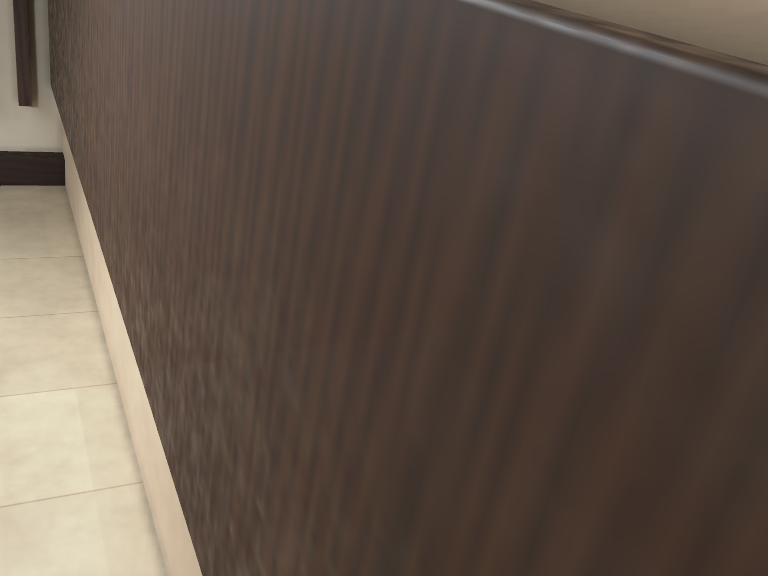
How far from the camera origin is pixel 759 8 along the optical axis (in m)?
0.40

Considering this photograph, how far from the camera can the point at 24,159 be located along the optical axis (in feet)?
14.89

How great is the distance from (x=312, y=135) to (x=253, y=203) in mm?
237

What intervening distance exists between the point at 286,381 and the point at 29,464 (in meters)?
1.95

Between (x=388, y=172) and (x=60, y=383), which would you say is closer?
(x=388, y=172)

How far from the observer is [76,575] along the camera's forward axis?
213.9 cm

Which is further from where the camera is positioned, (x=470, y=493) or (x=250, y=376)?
(x=250, y=376)

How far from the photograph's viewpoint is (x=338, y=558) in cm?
82.7

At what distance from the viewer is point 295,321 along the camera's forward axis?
0.91 meters

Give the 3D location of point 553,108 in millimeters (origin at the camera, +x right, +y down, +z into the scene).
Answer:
(107, -114, 463)

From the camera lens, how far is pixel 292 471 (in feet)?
3.11

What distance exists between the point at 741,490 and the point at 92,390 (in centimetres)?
289.7

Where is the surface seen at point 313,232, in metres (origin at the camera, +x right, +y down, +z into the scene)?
(-0.080, -0.063, 0.834)

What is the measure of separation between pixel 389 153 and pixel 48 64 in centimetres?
449.9

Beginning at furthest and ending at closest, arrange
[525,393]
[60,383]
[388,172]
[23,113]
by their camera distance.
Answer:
[23,113] > [60,383] > [388,172] > [525,393]

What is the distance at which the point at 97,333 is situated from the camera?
3.27 m

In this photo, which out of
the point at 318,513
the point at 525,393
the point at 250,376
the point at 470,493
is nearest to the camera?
the point at 525,393

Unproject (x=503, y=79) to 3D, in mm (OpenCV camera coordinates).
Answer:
(83, -145, 507)

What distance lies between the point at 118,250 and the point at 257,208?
1.42 m

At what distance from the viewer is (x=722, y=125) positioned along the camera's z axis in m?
0.36

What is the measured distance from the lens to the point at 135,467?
257.0 centimetres

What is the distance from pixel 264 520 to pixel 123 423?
1.89 meters
